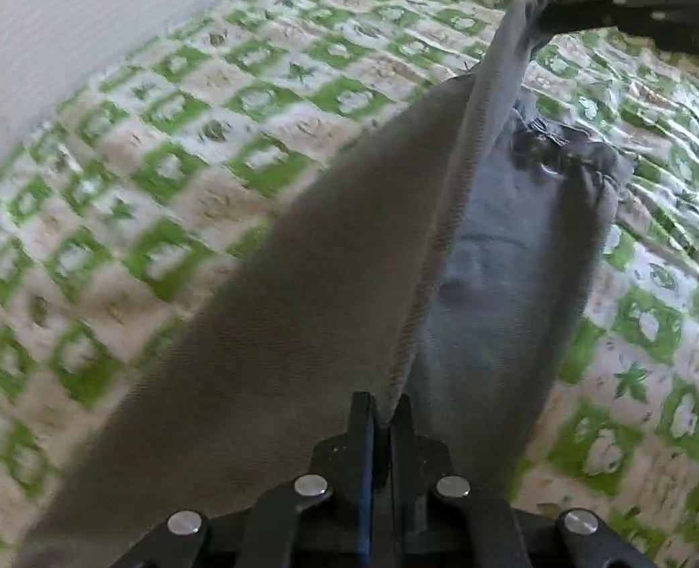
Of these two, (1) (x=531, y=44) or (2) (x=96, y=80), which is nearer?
(1) (x=531, y=44)

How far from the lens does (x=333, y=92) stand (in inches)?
10.66

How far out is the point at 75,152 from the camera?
10.38 inches

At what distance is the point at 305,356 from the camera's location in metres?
0.18

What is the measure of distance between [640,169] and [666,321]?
119 millimetres

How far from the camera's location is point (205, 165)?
248 mm

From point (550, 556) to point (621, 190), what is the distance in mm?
249

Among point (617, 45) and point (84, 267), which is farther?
point (617, 45)

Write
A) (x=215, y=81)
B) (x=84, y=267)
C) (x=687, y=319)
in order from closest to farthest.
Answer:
(x=687, y=319) → (x=84, y=267) → (x=215, y=81)

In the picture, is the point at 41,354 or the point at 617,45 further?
the point at 617,45

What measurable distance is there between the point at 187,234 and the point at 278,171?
0.07 metres

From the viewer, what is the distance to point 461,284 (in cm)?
20.6

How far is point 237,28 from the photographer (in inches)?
12.45

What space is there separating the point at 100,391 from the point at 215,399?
0.08 meters

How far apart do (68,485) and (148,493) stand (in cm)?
5.8

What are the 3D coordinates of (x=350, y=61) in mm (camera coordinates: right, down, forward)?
(-2, -173, 285)

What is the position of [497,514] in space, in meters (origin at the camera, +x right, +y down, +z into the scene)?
(0.026, 0.041, 0.061)

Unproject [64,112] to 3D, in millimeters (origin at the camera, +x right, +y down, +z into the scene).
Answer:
(-275, -162, 295)

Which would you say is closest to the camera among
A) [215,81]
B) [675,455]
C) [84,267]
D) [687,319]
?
[675,455]

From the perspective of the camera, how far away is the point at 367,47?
0.29m

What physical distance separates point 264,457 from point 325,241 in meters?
0.11

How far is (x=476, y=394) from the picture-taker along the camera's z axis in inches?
7.22

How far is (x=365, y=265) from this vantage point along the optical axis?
0.641 ft
